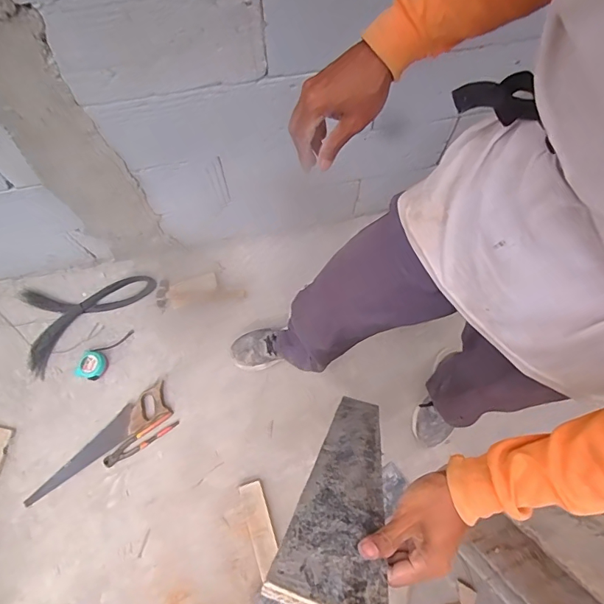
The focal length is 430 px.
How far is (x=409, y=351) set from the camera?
1.313 m

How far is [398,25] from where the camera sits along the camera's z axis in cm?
41.4

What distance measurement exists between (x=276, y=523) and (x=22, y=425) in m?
0.784

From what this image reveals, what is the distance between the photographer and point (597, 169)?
319 mm

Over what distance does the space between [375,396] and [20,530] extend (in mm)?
1039

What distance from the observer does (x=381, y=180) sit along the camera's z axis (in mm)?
1229

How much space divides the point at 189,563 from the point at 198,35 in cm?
123.2

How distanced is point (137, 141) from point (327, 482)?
0.787 m

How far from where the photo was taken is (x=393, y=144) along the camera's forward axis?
1106 mm

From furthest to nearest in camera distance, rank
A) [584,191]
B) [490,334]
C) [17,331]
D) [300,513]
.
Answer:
[17,331] > [490,334] > [300,513] > [584,191]

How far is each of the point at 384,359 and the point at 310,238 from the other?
458mm

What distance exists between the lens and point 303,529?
0.426m

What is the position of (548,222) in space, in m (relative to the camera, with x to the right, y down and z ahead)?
(0.230, -0.075, 0.402)

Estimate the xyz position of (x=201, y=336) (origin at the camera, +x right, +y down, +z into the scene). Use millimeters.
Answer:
(-312, 106, 1334)

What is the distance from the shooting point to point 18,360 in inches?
50.93

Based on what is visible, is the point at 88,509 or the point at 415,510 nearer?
the point at 415,510

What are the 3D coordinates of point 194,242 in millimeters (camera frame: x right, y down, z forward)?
(-340, -188, 1362)

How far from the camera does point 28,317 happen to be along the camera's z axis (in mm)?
1347

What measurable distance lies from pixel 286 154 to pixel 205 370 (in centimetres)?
67.1

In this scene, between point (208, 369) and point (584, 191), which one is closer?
point (584, 191)

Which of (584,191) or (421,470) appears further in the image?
(421,470)

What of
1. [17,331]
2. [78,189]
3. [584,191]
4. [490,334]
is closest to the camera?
[584,191]

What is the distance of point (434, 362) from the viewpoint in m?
1.292
